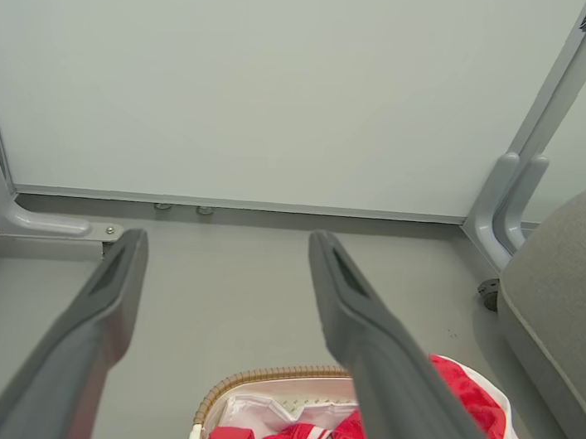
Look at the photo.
* **distance camera to point (240,1):** 64.4 cm
* **point (75,3) camera range:** 59.7 cm
* **point (220,387) range from camera:** 40.9 cm
* **point (328,373) depth estimate:** 47.8 cm
* **point (245,314) depth (from camera):** 71.5 cm
* **lens-to-point (496,238) distance:** 94.1 cm
* **point (318,360) distance to camera:** 66.8 cm
